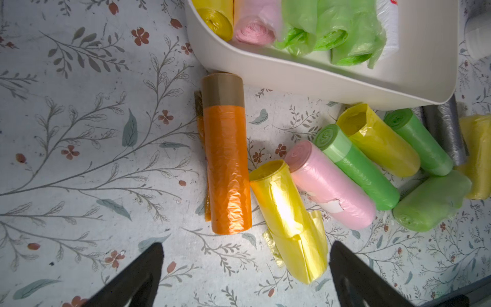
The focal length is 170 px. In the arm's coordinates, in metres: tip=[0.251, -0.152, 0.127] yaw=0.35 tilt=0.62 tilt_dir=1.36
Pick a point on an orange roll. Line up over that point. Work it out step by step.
Orange roll: pixel (227, 164)
Going straight down, the gripper lands at: (217, 213)
Offset right in the picture: about 0.007 m
Offset up in the picture: about 0.043 m
Picture right, in the arm's axes = (cos(yaw), sin(yaw)) = (cos(0.35), sin(0.35)) = (0.939, 0.343)
Picture up, in the arm's axes = (-sin(yaw), cos(yaw)) = (-0.343, 0.939)
Move = offset right * picture right + offset up * picture up = 0.007 * (0.939, 0.343) + 0.043 * (-0.343, 0.939) = (-0.008, 0.043) m
Goal = tip + move = (0.251, -0.152) + (-0.008, 0.043) = (0.243, -0.109) m
Length of the move = sqrt((-0.008)^2 + 0.043^2) = 0.044 m
Lined up to begin with (within 0.02 m)? 0.044 >= 0.02, so no
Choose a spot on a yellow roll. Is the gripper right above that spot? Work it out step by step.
Yellow roll: pixel (287, 213)
Going straight down, the gripper lands at: (217, 213)
Offset right in the picture: about 0.070 m
Offset up in the picture: about -0.004 m
Picture right, in the arm's axes = (cos(yaw), sin(yaw)) = (cos(0.35), sin(0.35)) = (0.939, 0.343)
Picture up, in the arm's axes = (-sin(yaw), cos(yaw)) = (-0.343, 0.939)
Move = offset right * picture right + offset up * picture up = 0.070 * (0.939, 0.343) + (-0.004) * (-0.343, 0.939) = (0.067, 0.020) m
Goal = tip + move = (0.251, -0.152) + (0.067, 0.020) = (0.318, -0.132) m
Length of the move = sqrt(0.067^2 + 0.020^2) = 0.070 m
Lined up (within 0.02 m)? 0.070 >= 0.02, so no
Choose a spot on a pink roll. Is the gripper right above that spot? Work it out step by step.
Pink roll: pixel (330, 185)
Going straight down, the gripper lands at: (217, 213)
Offset right in the picture: about 0.126 m
Offset up in the picture: about 0.020 m
Picture right, in the arm's axes = (cos(yaw), sin(yaw)) = (cos(0.35), sin(0.35)) = (0.939, 0.343)
Picture up, in the arm's axes = (-sin(yaw), cos(yaw)) = (-0.343, 0.939)
Move = offset right * picture right + offset up * picture up = 0.126 * (0.939, 0.343) + 0.020 * (-0.343, 0.939) = (0.111, 0.062) m
Goal = tip + move = (0.251, -0.152) + (0.111, 0.062) = (0.362, -0.090) m
Length of the move = sqrt(0.111^2 + 0.062^2) = 0.127 m
Lined up (within 0.02 m)? 0.127 >= 0.02, so no
